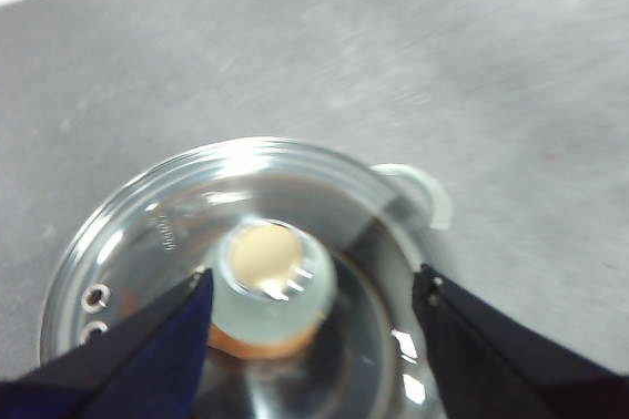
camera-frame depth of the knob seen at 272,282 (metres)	0.241
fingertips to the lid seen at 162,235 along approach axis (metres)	0.189
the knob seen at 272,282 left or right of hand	left
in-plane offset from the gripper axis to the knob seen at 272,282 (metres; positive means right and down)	(-0.020, 0.058)
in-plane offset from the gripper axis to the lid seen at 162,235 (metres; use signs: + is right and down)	(-0.102, 0.081)
